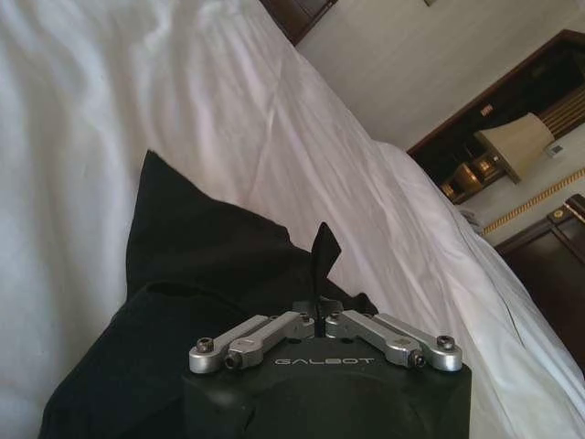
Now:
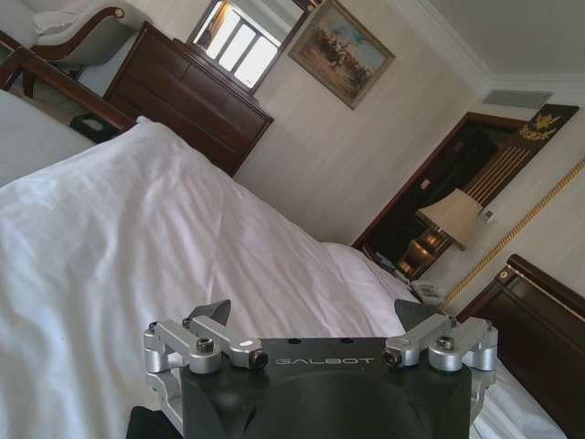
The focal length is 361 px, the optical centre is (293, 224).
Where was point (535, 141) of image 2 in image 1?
out of view
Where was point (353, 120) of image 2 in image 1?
[426, 18]
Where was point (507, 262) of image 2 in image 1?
[566, 202]
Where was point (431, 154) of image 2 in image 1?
[505, 75]
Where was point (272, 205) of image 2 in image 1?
hidden
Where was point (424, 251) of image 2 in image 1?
[473, 177]
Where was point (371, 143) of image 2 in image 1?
[440, 50]
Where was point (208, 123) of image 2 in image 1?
out of view
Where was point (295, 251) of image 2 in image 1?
[352, 130]
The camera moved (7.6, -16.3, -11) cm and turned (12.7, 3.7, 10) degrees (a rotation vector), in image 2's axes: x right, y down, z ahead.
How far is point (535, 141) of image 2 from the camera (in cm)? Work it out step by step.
Same point in image 1: out of view, so can't triangulate
Depth by eye ~ 264.9 cm
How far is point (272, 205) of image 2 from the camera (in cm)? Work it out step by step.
Same point in image 1: hidden, so can't triangulate
Depth by eye ~ 372.5 cm
